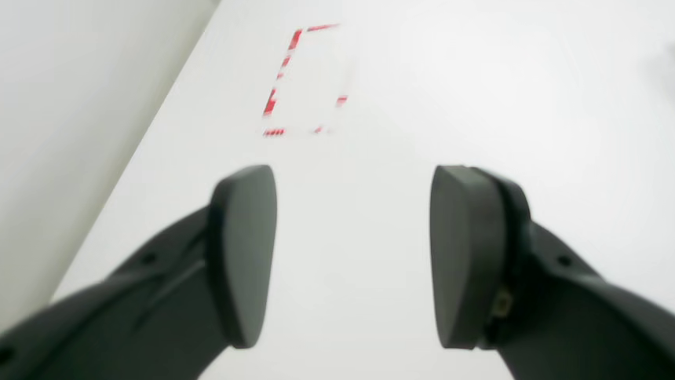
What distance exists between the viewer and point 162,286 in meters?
0.076

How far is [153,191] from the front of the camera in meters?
0.435

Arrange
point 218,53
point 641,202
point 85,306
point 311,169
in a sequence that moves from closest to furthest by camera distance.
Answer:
point 85,306 < point 641,202 < point 311,169 < point 218,53

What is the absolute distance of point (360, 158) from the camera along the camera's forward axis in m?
0.347

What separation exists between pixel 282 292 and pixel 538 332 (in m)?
0.237

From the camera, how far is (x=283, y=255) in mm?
317

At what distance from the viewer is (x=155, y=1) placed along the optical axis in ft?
2.479

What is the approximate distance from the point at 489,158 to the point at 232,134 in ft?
0.842

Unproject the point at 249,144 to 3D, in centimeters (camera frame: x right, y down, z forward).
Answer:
(-8.3, -4.2, 41.6)

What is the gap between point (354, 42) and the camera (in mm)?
451

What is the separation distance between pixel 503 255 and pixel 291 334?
21.8 cm

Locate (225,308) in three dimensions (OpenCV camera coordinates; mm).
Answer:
(-24, 25, 92)

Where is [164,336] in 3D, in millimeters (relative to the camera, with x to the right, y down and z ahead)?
(-31, 26, 77)

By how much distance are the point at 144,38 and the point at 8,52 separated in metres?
0.200

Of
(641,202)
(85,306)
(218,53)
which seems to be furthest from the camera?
(218,53)

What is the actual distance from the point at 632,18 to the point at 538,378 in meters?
0.352

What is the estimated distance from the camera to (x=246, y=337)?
0.319ft

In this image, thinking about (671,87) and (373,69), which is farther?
(373,69)

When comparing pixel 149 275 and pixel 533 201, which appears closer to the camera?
pixel 149 275

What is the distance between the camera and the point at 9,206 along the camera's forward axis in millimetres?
597

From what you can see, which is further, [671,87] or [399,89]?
[399,89]

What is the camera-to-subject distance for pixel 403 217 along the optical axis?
296 millimetres

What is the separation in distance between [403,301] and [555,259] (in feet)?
0.617
